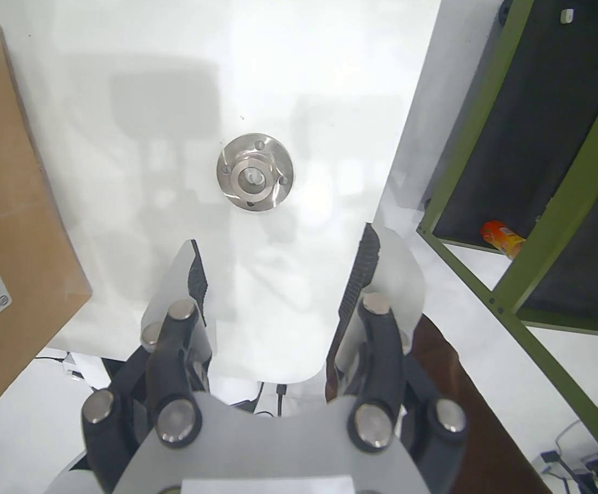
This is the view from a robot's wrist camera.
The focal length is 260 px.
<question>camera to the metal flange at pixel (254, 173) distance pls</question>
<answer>Approximately 17.9 cm</answer>
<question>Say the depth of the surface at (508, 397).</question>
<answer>Approximately 135.0 cm</answer>
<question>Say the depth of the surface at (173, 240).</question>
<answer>Approximately 22.0 cm</answer>
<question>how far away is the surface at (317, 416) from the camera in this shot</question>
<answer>Approximately 6.0 cm</answer>
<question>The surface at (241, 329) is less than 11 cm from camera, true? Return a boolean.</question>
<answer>False</answer>
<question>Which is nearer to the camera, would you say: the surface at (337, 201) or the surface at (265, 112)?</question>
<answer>The surface at (265, 112)</answer>
